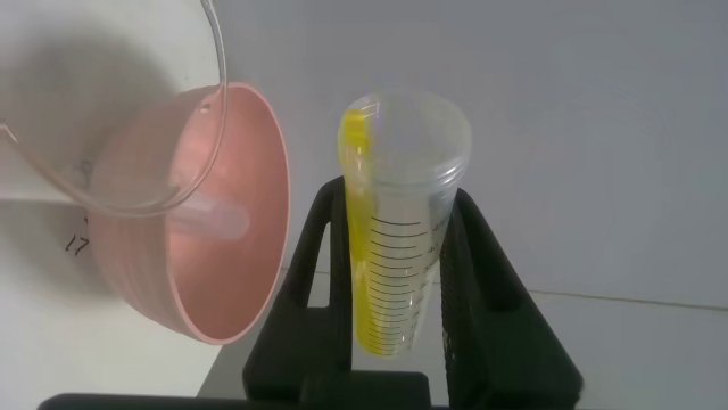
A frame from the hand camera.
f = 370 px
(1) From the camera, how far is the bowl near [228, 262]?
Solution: 262 mm
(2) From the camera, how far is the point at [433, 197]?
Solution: 102 mm
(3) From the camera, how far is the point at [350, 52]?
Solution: 291 mm
